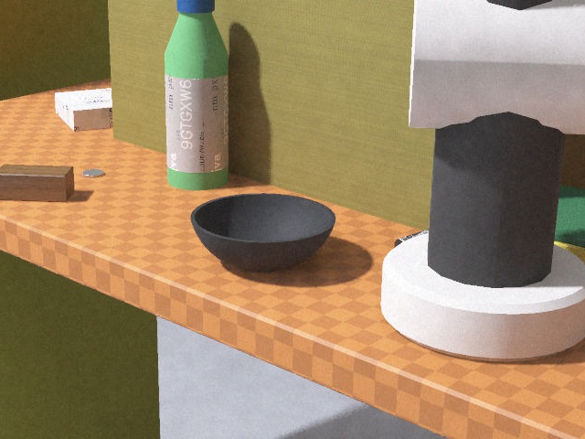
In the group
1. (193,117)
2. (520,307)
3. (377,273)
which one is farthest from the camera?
(193,117)

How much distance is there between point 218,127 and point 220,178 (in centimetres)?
4.4

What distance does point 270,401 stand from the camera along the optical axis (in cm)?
192.1

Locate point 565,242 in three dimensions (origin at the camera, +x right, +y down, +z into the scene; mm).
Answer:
(177, 15, 708)

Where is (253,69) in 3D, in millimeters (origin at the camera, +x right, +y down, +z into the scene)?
(-31, -122, 878)

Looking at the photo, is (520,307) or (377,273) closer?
(520,307)

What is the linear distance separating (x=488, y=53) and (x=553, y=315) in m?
0.150

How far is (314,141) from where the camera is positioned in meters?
0.852

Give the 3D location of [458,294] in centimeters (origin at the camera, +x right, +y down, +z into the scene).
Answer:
(9.3, 4.2, 60.8)

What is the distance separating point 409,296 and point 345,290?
85 mm

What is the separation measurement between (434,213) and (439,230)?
0.010 metres

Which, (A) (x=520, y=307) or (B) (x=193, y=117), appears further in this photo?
(B) (x=193, y=117)

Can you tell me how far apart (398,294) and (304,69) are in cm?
27.1

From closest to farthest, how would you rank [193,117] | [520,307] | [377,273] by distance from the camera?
[520,307] < [377,273] < [193,117]

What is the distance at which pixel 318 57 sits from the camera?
0.829m

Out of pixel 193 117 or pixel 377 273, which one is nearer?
pixel 377 273

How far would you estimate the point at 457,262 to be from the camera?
621mm

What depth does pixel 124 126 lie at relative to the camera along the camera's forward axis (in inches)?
39.67

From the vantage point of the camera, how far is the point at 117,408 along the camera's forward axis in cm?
153.3

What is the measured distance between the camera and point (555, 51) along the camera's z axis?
55.9 cm

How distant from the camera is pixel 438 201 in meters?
0.625

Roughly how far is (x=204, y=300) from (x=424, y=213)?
0.646 feet

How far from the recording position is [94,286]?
760 millimetres
